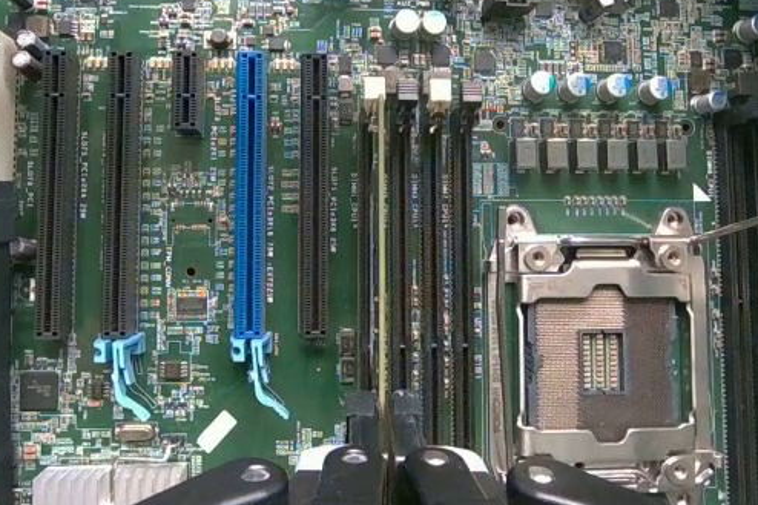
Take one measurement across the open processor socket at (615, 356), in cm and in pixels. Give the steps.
True size ≈ 6.7 cm
Edges: (512, 360), (707, 353)
Size in pixels = √((707 - 512)² + (360 - 353)²) = 195 px
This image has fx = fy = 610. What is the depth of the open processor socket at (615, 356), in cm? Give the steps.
Distance from the camera = focal length × true size / size in pixels = 610 × 6.7 / 195 = 21.0 cm
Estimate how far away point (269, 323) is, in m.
0.197
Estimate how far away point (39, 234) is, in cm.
18.9
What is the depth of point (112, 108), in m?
0.193
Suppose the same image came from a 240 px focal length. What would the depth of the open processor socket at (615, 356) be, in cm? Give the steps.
Distance from the camera = focal length × true size / size in pixels = 240 × 6.7 / 195 = 8.2 cm
